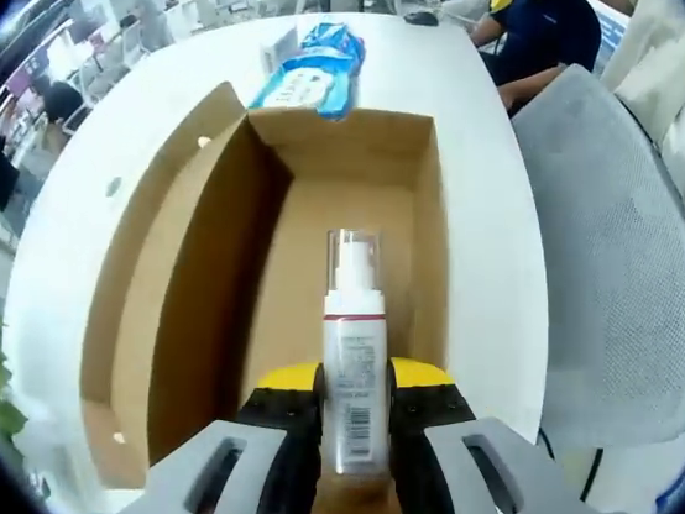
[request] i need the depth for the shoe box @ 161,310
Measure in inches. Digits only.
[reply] 4.9
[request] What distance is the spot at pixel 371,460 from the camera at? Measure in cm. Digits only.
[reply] 8.4
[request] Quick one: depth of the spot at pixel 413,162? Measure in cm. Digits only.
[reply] 21.2
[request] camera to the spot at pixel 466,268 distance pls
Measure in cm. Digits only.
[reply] 21.7
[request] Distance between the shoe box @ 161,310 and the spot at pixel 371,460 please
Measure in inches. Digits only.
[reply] 5.3
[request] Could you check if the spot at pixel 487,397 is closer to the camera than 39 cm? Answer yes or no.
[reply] yes
